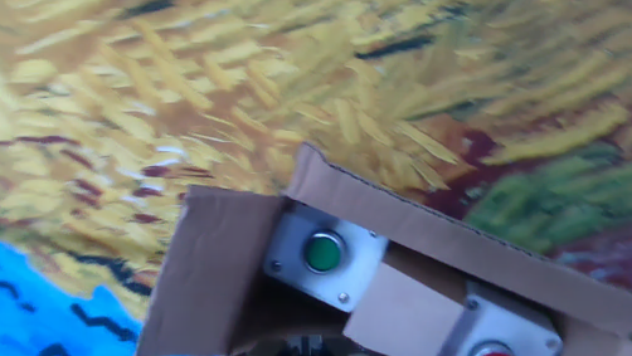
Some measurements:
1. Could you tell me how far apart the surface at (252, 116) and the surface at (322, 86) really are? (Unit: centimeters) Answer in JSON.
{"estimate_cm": 6.2}
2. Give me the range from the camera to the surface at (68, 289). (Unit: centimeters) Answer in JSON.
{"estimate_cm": 49.8}
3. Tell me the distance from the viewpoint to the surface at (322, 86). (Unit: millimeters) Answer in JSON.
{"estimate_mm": 448}
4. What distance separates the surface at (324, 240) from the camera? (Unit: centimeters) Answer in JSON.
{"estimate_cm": 37.3}
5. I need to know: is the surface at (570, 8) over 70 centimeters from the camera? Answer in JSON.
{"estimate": false}
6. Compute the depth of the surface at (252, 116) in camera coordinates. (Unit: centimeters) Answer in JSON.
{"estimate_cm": 45.8}
